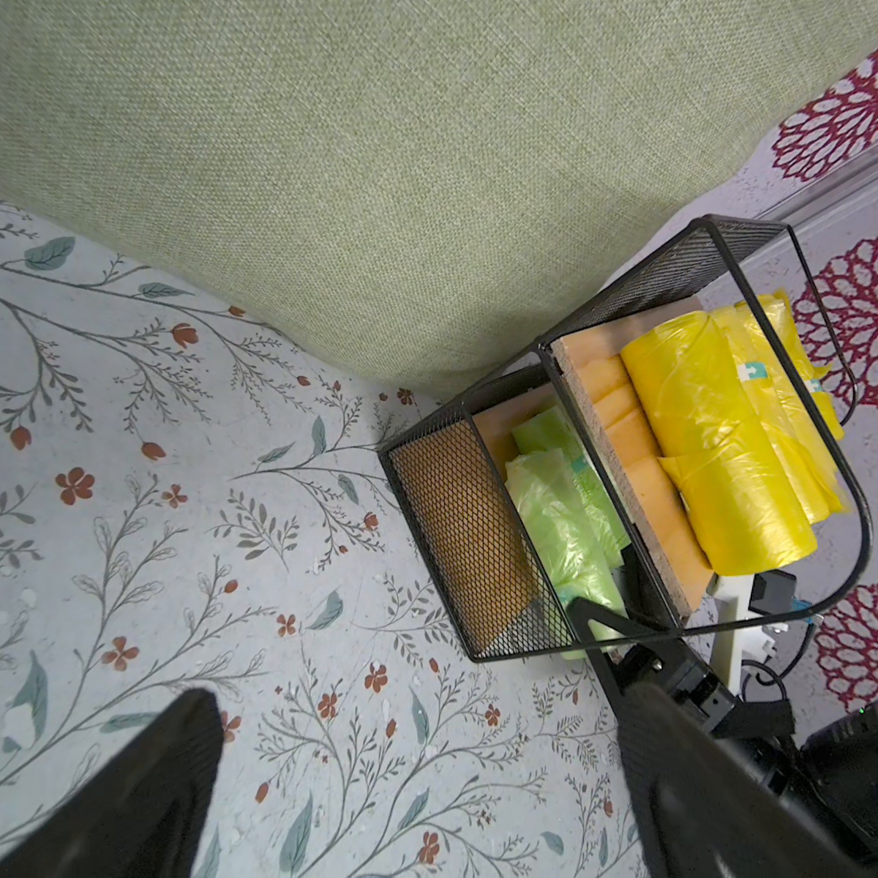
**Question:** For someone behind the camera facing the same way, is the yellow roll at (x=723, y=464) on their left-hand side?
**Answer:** no

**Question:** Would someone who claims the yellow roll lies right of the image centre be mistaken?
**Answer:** no

